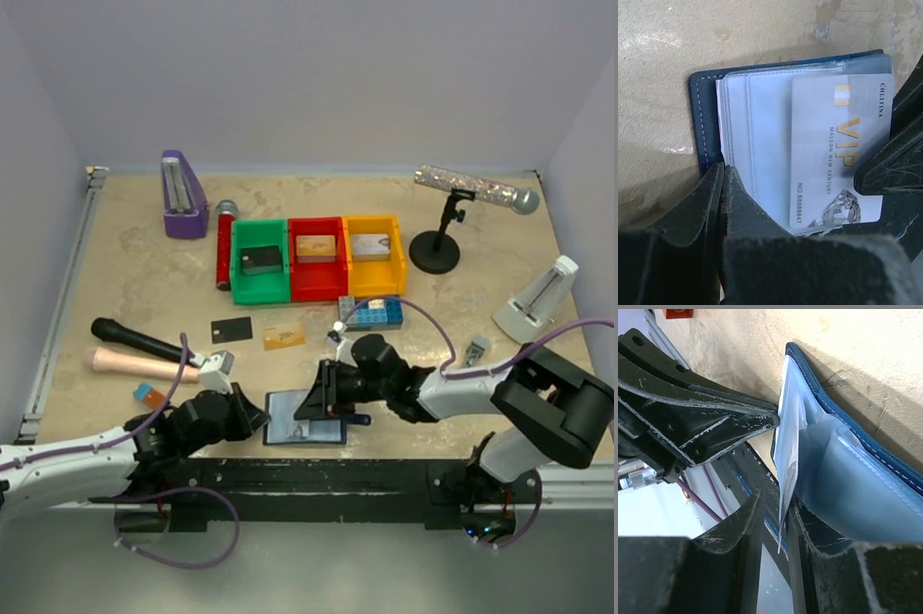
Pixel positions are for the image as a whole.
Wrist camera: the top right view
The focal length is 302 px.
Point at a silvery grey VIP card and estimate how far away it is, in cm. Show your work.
Location: (836, 143)
Edge pixels: (839, 224), (842, 75)
Apparent span = sqrt((842 - 839)^2 + (224 - 75)^2) = 149 px
Real span: about 8.1 cm
Depth = focal length * real span / apparent span = 302 * 8.1 / 149 = 16.4 cm
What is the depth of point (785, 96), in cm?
14.7
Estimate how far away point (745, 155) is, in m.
0.15
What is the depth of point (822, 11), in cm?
20.3
